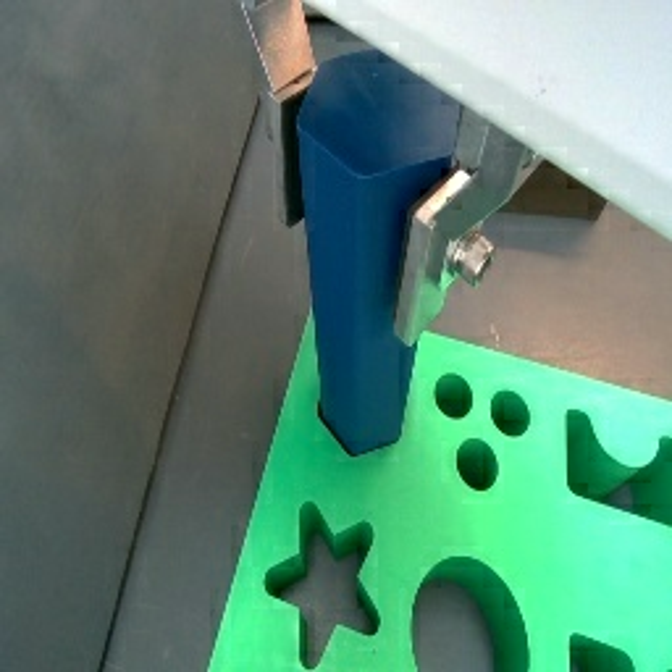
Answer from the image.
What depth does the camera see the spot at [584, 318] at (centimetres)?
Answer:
31.4 centimetres.
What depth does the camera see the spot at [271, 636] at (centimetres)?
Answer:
18.7 centimetres.
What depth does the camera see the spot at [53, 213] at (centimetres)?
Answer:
25.6 centimetres.
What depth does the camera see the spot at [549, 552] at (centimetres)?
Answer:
19.9 centimetres.
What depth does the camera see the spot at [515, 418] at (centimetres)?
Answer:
24.2 centimetres.
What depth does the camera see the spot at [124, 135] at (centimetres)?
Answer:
30.5 centimetres.
